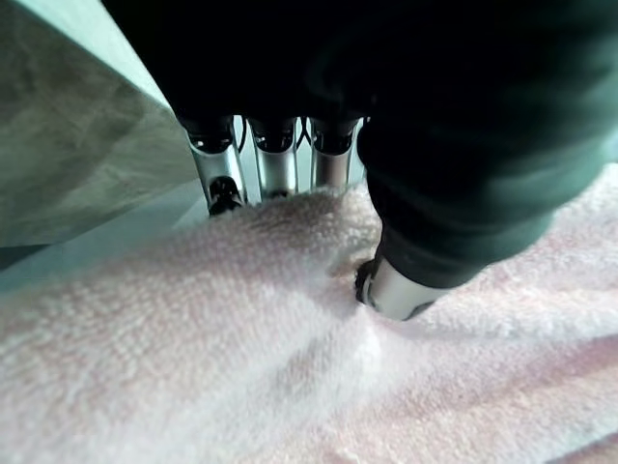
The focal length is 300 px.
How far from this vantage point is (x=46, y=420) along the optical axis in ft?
0.293

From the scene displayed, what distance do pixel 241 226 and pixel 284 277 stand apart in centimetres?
2.6

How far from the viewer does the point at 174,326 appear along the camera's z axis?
10.6cm

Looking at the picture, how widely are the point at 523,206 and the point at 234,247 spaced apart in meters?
0.093

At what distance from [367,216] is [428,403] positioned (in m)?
0.081

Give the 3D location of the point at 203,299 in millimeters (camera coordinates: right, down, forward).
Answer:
(-41, 18, 110)

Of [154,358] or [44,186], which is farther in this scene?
[44,186]

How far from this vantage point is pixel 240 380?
0.382ft

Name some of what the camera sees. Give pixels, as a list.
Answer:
- pink towel (242, 359)

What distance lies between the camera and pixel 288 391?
0.127m

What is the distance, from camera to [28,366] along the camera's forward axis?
91 mm

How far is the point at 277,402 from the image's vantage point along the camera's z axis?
5.00 inches

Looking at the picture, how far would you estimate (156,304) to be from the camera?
0.347 ft

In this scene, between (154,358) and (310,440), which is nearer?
(154,358)

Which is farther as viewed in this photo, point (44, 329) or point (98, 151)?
point (98, 151)

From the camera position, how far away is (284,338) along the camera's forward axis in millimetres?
120

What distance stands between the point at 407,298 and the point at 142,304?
89 millimetres

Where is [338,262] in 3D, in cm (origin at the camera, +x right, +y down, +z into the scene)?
(1.0, 0.5, 12.7)
